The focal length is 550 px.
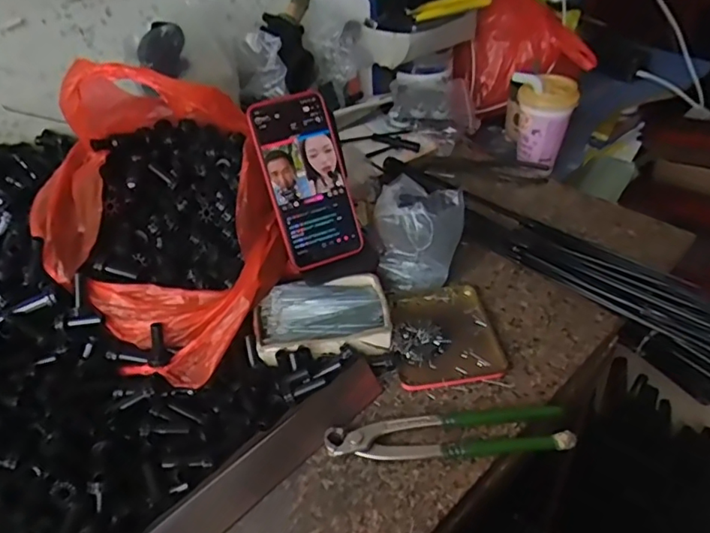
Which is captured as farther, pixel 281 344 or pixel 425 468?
pixel 281 344

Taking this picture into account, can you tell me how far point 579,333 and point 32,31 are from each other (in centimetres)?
70.8

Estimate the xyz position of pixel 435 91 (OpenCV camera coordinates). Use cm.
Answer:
(12.4, -26.9, 84.0)

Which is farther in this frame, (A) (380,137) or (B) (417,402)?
(A) (380,137)

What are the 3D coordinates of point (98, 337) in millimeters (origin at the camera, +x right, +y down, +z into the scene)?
(-223, 62, 476)

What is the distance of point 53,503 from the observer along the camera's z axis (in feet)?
1.296

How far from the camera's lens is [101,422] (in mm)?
441

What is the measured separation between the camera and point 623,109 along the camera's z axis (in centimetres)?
115.5

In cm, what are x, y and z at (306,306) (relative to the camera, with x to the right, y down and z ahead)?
(-4.8, 4.0, 54.6)

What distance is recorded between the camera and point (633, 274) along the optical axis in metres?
0.573

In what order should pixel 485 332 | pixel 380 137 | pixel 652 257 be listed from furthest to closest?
pixel 380 137, pixel 652 257, pixel 485 332

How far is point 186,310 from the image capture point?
47.7cm

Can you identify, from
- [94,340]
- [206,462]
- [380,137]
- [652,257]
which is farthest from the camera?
[380,137]

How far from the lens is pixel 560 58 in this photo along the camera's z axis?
0.880 metres

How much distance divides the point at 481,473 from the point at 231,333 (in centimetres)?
24.0

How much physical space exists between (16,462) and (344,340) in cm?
27.1

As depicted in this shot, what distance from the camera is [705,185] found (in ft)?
4.865

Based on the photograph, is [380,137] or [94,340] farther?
[380,137]

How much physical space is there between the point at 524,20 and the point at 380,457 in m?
0.764

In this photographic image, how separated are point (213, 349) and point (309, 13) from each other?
0.568 metres

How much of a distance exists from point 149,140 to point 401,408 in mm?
377

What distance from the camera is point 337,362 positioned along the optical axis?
1.591ft

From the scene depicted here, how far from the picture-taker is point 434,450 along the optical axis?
0.441 metres
